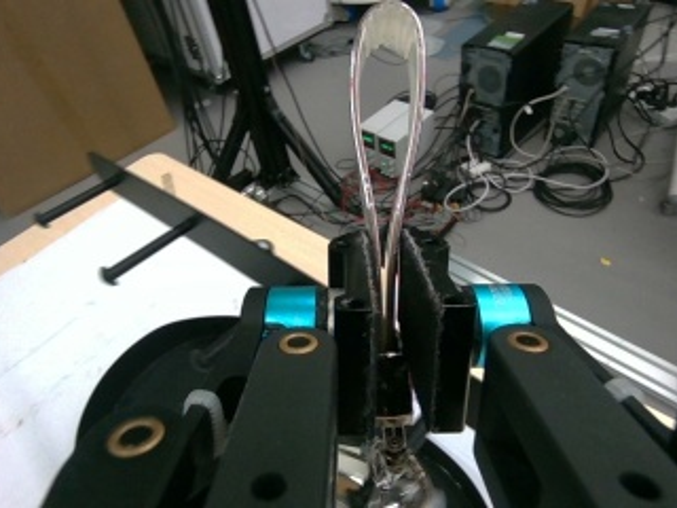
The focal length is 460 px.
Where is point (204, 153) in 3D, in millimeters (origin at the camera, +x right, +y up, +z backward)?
(-411, 308, -1404)

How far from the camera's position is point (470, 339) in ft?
0.258

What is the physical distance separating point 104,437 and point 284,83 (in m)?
2.283

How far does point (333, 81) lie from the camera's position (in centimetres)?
210.8

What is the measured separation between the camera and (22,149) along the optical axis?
5.244 feet

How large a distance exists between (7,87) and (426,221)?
1424 mm

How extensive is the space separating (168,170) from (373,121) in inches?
41.24

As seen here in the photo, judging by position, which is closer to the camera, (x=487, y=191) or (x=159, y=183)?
(x=159, y=183)

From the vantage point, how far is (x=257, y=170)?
157.0 cm

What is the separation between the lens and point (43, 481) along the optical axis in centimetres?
31.7

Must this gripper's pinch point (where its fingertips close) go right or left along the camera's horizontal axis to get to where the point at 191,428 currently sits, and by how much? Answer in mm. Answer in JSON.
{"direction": "left", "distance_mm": 26}

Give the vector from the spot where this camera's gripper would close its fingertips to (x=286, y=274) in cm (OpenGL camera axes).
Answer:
(-2.6, -0.1, -4.9)

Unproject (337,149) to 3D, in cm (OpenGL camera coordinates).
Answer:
(-0.3, 39.2, -172.2)

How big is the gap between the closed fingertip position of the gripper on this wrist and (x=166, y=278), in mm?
370

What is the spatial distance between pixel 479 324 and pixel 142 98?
2023mm

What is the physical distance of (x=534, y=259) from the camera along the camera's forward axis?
3.970ft

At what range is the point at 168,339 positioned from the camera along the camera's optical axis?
363 millimetres

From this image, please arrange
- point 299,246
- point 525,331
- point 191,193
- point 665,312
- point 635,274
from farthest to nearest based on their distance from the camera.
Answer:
point 635,274 → point 665,312 → point 191,193 → point 299,246 → point 525,331

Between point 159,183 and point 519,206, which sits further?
point 519,206

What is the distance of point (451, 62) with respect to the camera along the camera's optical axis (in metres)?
2.056

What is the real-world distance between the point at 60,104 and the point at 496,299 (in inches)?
75.67

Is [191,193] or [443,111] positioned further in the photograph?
[443,111]

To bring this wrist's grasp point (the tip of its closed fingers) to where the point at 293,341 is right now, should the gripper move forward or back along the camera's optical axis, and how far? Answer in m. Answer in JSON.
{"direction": "back", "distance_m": 0.041}

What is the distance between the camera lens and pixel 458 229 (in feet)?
4.351

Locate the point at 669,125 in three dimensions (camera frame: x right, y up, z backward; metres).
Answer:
(1.072, 0.414, -1.481)

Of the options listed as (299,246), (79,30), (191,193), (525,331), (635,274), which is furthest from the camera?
(79,30)

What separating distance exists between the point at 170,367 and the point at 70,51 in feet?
5.400
